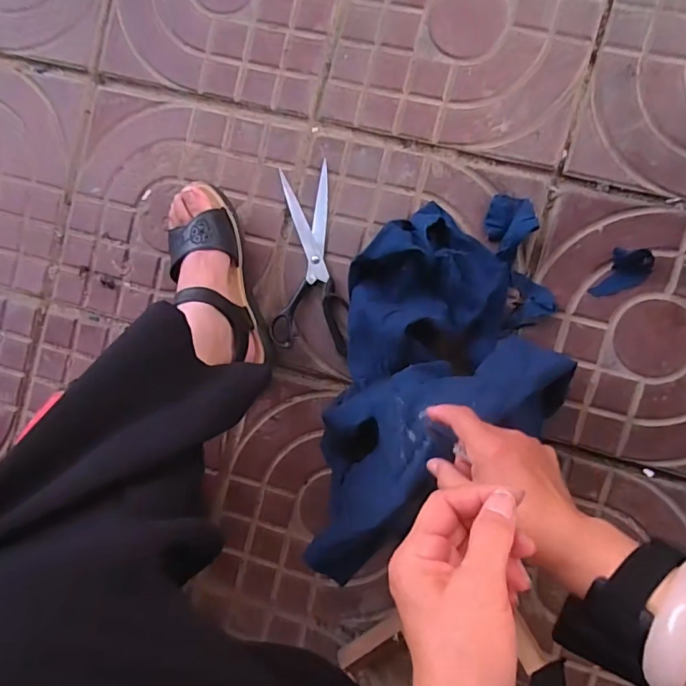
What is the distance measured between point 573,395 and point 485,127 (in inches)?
13.37

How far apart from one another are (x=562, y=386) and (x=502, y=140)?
0.30 m

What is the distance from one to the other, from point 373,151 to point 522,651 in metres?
0.58

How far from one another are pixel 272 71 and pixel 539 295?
429mm

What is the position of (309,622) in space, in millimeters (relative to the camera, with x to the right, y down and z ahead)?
(-44, 365, 649)

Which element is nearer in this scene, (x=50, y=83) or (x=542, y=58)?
(x=542, y=58)

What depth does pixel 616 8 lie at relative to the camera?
22.36 inches

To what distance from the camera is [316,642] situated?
2.108 ft

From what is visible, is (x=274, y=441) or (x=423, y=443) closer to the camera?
(x=423, y=443)

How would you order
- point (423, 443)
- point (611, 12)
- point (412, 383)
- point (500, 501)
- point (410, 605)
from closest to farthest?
point (410, 605)
point (500, 501)
point (423, 443)
point (412, 383)
point (611, 12)

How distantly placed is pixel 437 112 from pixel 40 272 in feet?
1.83

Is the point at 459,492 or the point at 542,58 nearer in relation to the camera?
the point at 459,492

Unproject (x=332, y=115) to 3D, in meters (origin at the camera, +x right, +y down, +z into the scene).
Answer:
(-0.014, -0.283, 0.619)

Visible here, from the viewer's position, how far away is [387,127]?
60.9 centimetres

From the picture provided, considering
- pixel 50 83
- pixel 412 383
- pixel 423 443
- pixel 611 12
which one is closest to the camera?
pixel 423 443

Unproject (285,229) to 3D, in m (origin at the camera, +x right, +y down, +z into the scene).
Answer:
(-0.072, -0.144, 0.631)

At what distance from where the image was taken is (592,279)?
58.6 centimetres

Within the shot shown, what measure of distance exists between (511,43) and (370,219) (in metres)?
0.26

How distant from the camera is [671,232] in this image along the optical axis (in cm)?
57.2

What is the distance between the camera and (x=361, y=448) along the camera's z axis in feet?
1.73

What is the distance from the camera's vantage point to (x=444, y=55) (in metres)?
0.59

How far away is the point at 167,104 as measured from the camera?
0.64 metres

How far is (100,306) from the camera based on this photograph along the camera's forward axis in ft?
2.21
